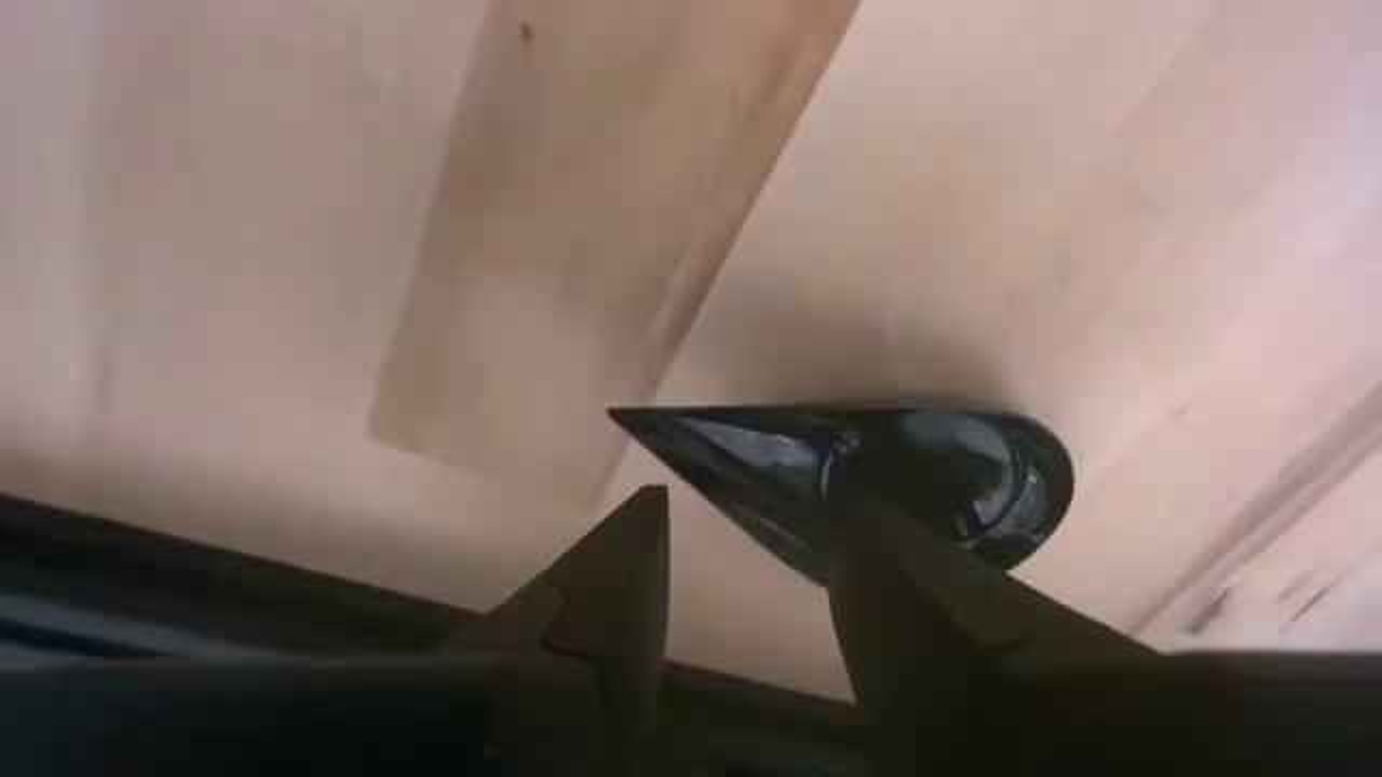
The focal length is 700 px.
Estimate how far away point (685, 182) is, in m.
0.107
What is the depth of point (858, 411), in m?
0.124
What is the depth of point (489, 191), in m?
0.106
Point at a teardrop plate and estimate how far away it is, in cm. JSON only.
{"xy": [908, 462], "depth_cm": 12.6}
